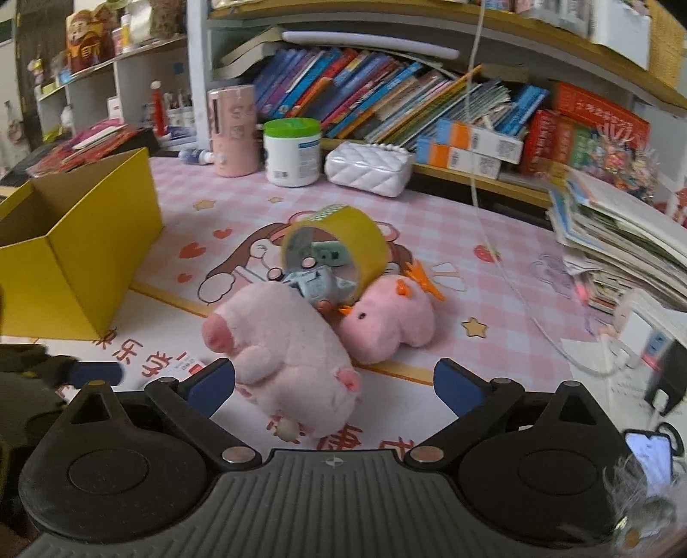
### Quick one: how much further out is the smaller pink plush at (391,322) than the big pink pig plush at (284,348) (inches)? No need to be exact. Return JSON.
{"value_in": 2}

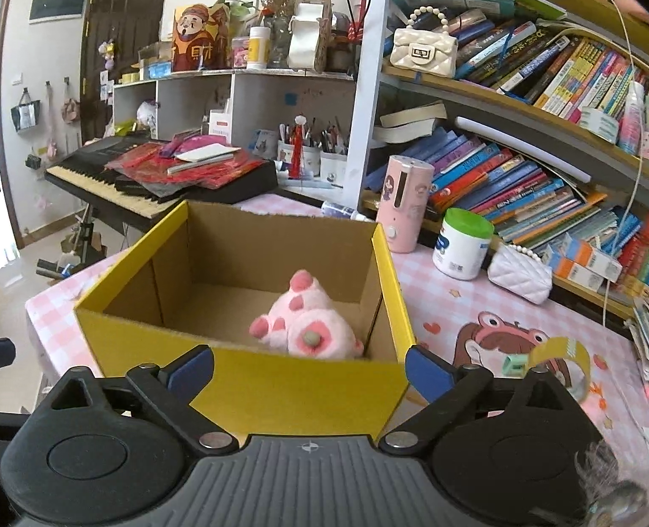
### Quick one: how much further out is the green lid at (469,222) than the yellow cardboard box at (252,386) (inches)? No need to be exact. Return JSON.
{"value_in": 11}

